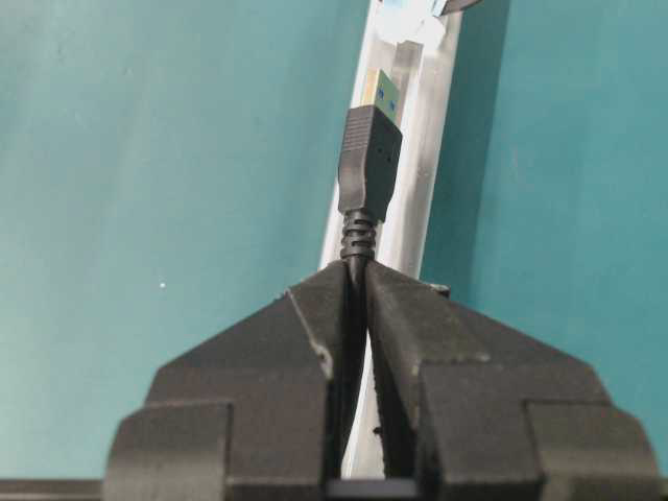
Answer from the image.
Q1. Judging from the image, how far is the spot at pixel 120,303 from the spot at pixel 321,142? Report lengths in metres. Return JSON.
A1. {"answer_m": 0.086}

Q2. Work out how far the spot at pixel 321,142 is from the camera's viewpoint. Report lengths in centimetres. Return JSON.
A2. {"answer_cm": 23.4}

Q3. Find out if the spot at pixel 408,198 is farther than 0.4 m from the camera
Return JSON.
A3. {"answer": false}

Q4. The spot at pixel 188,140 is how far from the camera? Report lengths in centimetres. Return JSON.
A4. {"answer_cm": 23.1}

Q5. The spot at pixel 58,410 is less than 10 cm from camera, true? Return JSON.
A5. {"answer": false}

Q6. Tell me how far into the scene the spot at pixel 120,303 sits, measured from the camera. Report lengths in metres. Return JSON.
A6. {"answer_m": 0.218}

